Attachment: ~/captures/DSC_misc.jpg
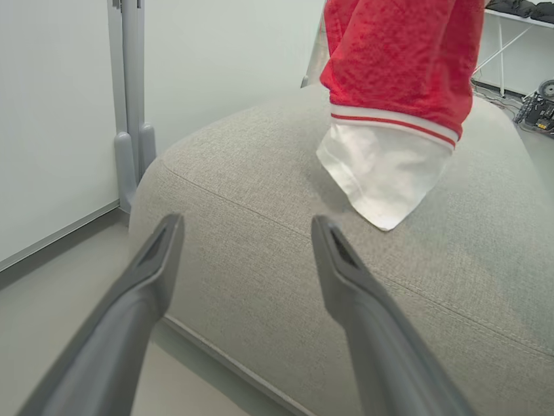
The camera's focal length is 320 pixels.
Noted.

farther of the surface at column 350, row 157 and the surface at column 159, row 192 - the surface at column 159, row 192
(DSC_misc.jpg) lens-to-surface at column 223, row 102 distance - 37 inches
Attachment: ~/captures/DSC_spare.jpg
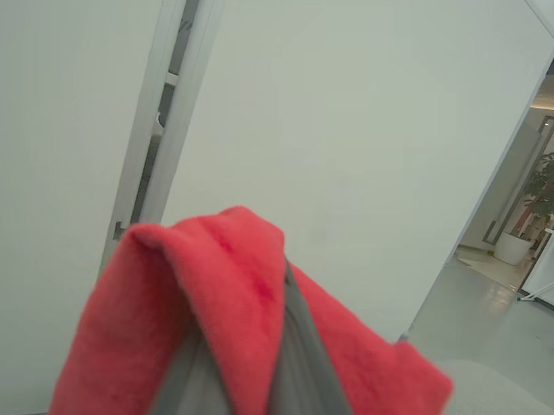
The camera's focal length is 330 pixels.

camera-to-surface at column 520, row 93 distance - 41 inches
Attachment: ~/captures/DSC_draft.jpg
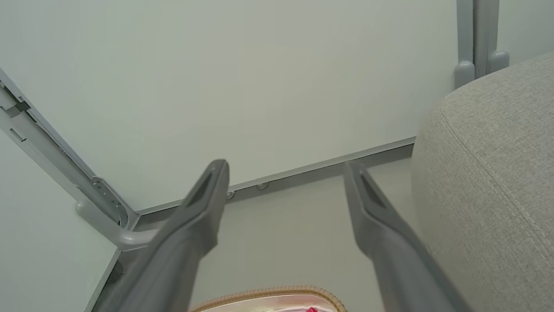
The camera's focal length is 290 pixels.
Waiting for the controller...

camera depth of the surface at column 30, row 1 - 21 inches
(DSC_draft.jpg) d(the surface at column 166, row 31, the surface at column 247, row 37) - 7 inches
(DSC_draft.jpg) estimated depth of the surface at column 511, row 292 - 9 inches
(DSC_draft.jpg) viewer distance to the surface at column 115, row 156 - 30 inches
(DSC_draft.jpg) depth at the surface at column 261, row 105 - 27 inches
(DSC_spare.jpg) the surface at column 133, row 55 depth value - 18 inches
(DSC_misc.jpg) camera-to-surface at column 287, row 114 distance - 21 inches
